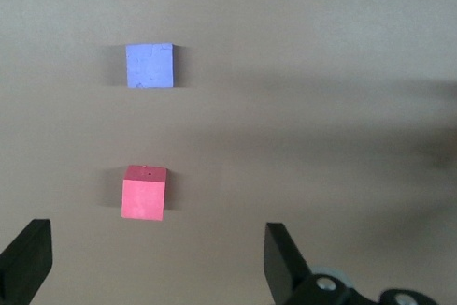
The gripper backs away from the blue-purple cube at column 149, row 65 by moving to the right.
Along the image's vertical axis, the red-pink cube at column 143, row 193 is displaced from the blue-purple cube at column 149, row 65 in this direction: down.
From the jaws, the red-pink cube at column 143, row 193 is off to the left as seen in the photo.
